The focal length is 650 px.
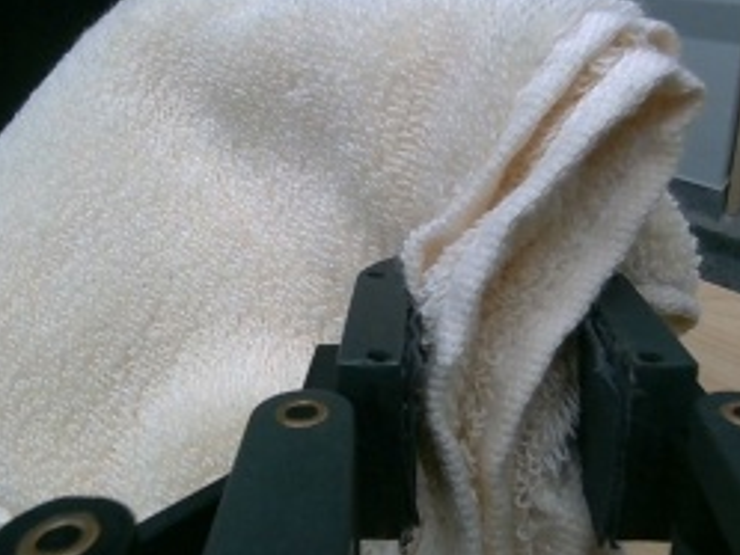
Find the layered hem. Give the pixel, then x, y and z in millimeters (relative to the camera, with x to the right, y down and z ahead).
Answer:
[500,360], at (17, 11, 84)

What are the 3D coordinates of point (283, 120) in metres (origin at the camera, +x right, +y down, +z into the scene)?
(-0.016, -0.030, 0.124)

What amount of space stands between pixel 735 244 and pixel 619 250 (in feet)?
4.934

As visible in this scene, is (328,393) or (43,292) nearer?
(328,393)

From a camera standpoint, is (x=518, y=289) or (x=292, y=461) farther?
(x=518, y=289)

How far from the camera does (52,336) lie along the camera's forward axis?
13.0 cm

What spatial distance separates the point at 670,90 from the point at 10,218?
0.430 ft

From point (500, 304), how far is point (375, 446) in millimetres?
25

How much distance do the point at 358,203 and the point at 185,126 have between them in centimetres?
4.7

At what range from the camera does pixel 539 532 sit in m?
0.084

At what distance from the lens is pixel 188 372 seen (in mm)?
127

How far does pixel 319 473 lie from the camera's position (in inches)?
2.41

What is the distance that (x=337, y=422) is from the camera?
68 millimetres

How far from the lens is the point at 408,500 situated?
0.079 metres

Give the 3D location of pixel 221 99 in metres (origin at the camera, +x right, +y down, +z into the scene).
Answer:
(-0.029, -0.036, 0.132)

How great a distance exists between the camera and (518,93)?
0.290ft

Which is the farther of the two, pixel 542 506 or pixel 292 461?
pixel 542 506

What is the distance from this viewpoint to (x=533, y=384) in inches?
3.22
